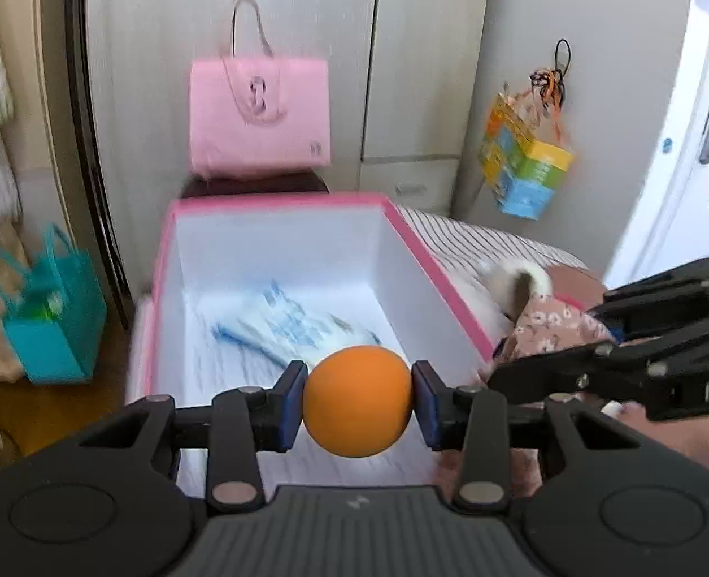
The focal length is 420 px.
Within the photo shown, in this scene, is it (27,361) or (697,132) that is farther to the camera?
(27,361)

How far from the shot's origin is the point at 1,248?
0.79 meters

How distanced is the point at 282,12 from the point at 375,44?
25.6 centimetres

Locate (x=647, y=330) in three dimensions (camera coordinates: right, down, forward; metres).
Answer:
(0.146, 0.022, 0.173)

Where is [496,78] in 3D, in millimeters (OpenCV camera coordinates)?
(406, -592, 1045)

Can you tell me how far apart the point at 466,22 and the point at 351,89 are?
1.295 ft

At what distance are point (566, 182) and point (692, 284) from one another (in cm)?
79.5

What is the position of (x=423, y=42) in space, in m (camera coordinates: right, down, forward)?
(0.185, -0.655, 0.979)

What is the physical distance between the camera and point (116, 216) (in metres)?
0.96

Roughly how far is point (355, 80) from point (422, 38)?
222mm

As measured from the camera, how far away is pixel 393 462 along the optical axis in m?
0.29

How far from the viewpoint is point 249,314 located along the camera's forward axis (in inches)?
14.51

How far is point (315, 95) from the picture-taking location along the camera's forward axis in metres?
0.87

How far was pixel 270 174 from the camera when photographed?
3.039 ft

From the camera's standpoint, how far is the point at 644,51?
1.860ft

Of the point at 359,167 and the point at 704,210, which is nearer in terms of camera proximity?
the point at 704,210

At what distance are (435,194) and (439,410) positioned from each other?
1276 mm

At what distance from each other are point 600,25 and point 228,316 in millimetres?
908

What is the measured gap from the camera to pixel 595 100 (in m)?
0.73

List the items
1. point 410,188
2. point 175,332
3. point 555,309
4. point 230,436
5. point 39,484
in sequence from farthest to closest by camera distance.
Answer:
point 410,188 → point 175,332 → point 555,309 → point 230,436 → point 39,484

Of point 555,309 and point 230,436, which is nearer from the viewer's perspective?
point 230,436

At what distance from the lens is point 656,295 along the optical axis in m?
0.17

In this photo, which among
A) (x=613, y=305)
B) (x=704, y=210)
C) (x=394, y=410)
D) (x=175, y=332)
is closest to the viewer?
(x=394, y=410)
